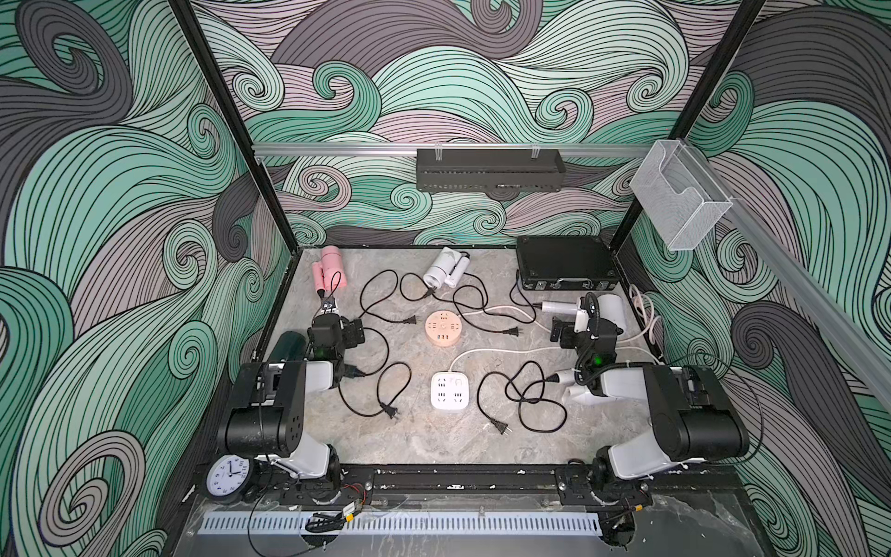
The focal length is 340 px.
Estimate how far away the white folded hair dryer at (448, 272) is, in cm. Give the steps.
Edges: (431, 263), (464, 280)
Real size ≈ 12.2 cm
Size in pixels = √((464 - 431)² + (280 - 263)²) = 37 px
Depth = focal length · real size / size in pixels = 340 · 12.2 / 37 = 112.1 cm
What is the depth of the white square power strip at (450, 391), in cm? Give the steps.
Edges: (430, 391), (469, 391)
Real size ≈ 10.1 cm
Size in pixels = 469 - 430 = 39 px
Depth = focal length · real size / size in pixels = 340 · 10.1 / 39 = 88.1 cm
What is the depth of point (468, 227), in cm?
121.7
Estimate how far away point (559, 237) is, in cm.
124.5
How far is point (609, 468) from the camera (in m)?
0.651
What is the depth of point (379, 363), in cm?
94.2
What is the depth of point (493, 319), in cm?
104.1
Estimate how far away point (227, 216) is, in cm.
90.0
